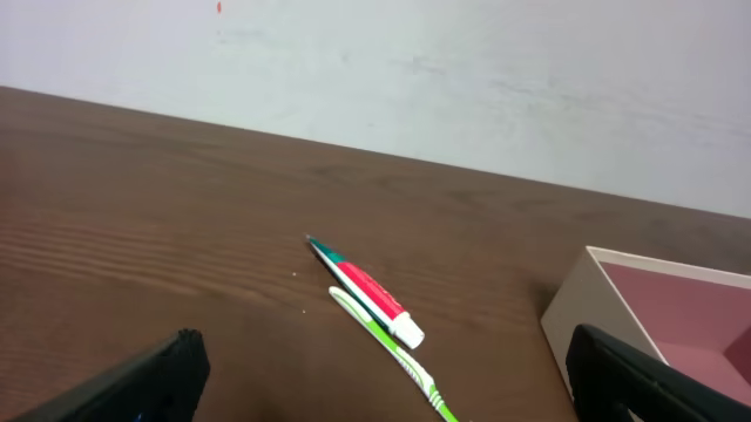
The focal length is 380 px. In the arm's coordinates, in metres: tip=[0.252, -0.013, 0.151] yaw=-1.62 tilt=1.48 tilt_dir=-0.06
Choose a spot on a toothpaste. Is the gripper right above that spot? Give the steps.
Toothpaste: at (366, 287)
Going straight down, the gripper lands: below the image
Error right in the image ~ 0.021 m
Error up in the image ~ 0.180 m
Image right, in the arm's axes = (cos(yaw), sin(yaw)) = (cos(-1.62), sin(-1.62)) = (-0.049, -0.999)
Image up, in the arm's axes = (-sin(yaw), cos(yaw)) = (0.999, -0.049)
Move = error right * image right + error up * image up = 0.021 * (-0.049, -0.999) + 0.180 * (0.999, -0.049) = (0.179, -0.030) m
Goal = tip + move = (0.252, -0.013) + (0.179, -0.030) = (0.431, -0.043) m
Distance to move = sqrt(0.179**2 + (-0.030)**2) = 0.181 m
Lined up (within 0.02 m)? 0.181 >= 0.02, so no
